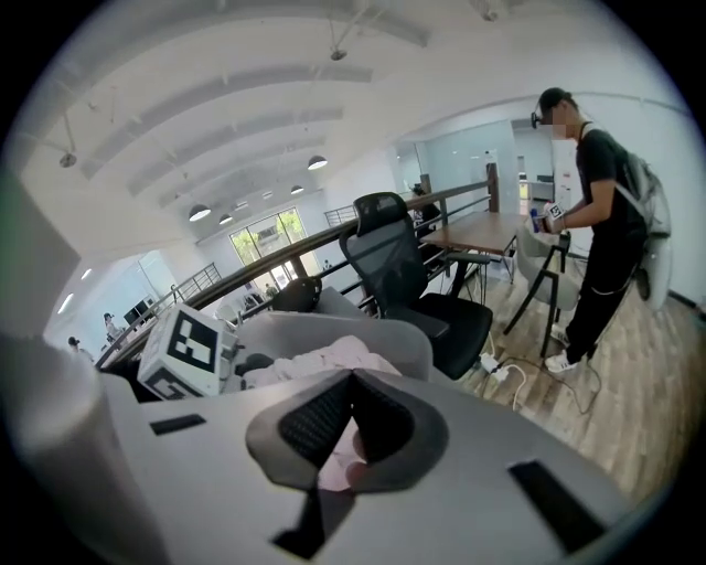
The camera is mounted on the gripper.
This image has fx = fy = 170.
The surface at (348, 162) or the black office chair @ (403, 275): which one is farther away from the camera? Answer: Looks like the surface at (348, 162).
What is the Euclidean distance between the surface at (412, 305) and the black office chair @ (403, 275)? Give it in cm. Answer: My estimate is 22.4 cm.
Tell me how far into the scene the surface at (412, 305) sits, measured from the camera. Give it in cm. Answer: Around 101.2 cm.
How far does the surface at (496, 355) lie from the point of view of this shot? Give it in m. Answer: Its depth is about 0.914 m.
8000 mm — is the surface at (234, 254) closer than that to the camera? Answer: Yes.
